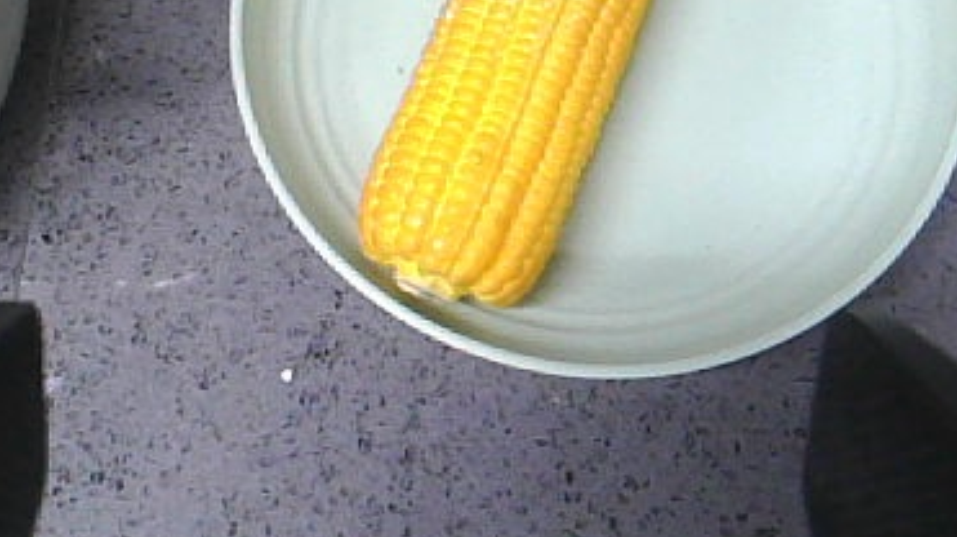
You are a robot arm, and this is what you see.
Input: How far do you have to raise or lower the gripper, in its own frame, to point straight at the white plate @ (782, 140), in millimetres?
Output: Go 68 millimetres down.
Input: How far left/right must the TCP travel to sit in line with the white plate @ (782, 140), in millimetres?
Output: About 94 millimetres to the right, I think.
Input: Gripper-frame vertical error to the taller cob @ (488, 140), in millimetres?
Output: Move 51 millimetres down.
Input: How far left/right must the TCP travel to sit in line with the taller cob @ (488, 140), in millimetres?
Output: About 13 millimetres to the right, I think.
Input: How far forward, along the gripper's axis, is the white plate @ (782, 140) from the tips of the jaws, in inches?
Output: 8.5 inches in the pointing direction.
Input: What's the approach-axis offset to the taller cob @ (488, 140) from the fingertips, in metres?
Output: Approx. 0.178 metres.
